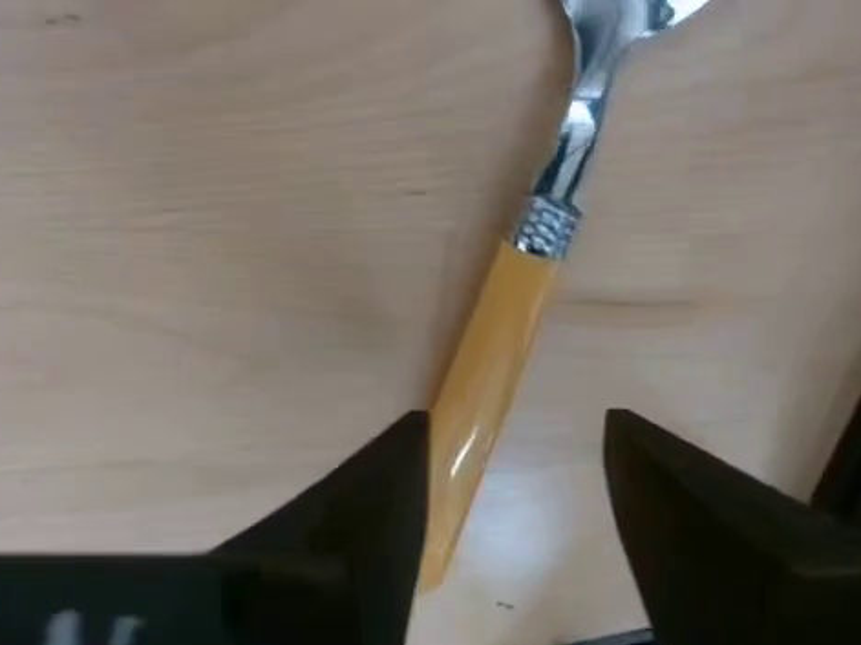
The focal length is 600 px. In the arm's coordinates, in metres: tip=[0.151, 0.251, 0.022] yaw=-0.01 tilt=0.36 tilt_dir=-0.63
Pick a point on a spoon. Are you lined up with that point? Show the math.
Spoon: pixel (514, 300)
Where the gripper would land: (482, 374)
Offset right in the picture ~ 0.007 m
Offset up in the picture ~ 0.015 m
Picture right, in the arm's axes = (cos(yaw), sin(yaw)) = (cos(-0.01), sin(-0.01)) = (1.000, -0.010)
Picture up, in the arm's axes = (-sin(yaw), cos(yaw)) = (0.010, 1.000)
Move = offset right * picture right + offset up * picture up = 0.007 * (1.000, -0.010) + 0.015 * (0.010, 1.000) = (0.007, 0.015) m
Target = tip + move = (0.151, 0.251) + (0.007, 0.015) = (0.158, 0.266) m
Length of the move = sqrt(0.007**2 + 0.015**2) = 0.017 m
Lined up (within 0.02 m)? 0.017 < 0.02, so yes
